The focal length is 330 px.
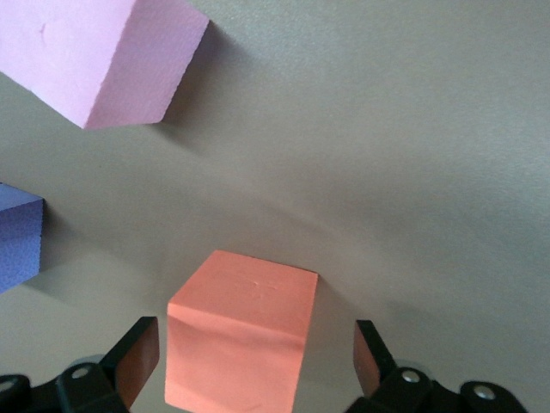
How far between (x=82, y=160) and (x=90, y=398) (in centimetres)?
15.0

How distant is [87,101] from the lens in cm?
12.1

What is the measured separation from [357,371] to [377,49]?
144 millimetres

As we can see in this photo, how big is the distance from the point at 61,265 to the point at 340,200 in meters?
0.190

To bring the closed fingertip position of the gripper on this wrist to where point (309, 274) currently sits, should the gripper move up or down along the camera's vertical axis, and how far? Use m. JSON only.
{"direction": "up", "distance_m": 0.027}

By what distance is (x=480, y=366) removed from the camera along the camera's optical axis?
18.9 cm

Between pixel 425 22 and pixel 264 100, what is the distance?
0.080m

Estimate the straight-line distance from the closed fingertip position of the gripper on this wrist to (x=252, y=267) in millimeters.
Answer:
36

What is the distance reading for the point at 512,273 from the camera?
0.558 ft

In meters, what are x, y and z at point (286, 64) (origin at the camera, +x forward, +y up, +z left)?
(0.160, 0.070, -0.004)

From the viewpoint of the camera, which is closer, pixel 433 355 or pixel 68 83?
pixel 68 83

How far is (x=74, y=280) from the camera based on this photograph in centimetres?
22.5

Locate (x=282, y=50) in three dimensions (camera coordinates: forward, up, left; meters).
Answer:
(0.159, 0.076, -0.002)

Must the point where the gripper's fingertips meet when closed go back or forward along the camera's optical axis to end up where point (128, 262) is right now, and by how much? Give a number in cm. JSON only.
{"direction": "forward", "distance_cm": 4.8}

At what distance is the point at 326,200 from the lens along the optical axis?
0.177 m

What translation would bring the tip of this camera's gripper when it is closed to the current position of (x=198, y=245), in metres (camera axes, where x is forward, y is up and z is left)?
(0.035, 0.041, 0.037)

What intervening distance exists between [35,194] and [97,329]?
0.101m

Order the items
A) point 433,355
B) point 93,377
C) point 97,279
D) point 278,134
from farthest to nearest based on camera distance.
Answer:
1. point 97,279
2. point 433,355
3. point 278,134
4. point 93,377

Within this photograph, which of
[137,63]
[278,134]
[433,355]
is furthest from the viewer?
[433,355]

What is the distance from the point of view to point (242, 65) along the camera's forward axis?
0.164 m

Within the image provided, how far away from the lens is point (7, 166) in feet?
0.680

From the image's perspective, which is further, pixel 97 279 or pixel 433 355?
pixel 97 279

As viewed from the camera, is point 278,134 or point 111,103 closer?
point 111,103

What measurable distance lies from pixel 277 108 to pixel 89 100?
83 millimetres

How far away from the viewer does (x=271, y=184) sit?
0.590 feet

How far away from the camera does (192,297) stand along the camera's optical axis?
0.480 ft

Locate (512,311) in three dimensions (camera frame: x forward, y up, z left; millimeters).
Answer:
(176, -54, -125)
